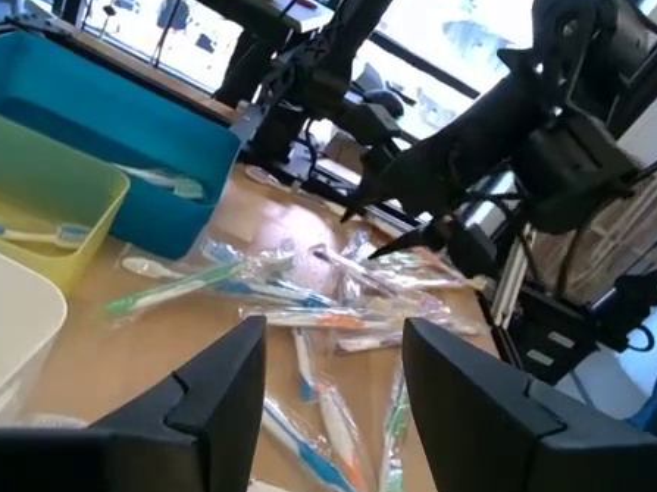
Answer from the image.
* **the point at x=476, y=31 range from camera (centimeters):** 311.8
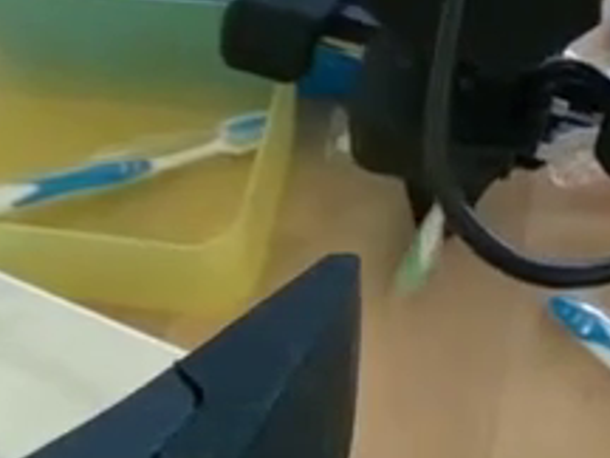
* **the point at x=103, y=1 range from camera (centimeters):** 41.6
